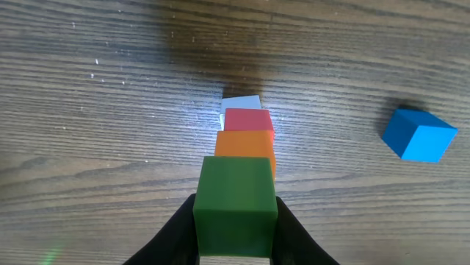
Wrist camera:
the red cube near x=247, y=118 vs the orange cube near x=246, y=143 gripper proximity:
the orange cube
jaw alignment to the blue cube near x=418, y=134:
11.5 cm to the right; 0.3 cm up
tool tip to the green cube near x=235, y=199:
2.1 cm
